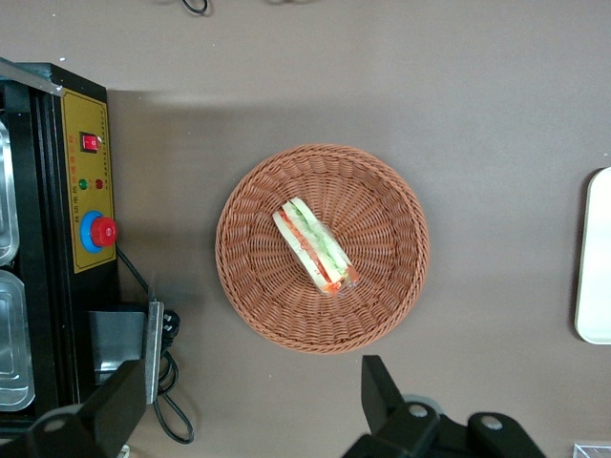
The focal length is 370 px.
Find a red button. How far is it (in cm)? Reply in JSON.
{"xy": [104, 232], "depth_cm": 50.7}
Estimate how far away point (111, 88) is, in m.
0.549
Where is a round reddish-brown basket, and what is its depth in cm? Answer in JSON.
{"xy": [382, 197], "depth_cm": 52.7}
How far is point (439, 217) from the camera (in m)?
0.550
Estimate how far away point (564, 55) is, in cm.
51.3
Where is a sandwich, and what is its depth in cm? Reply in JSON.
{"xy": [315, 245], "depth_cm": 46.5}
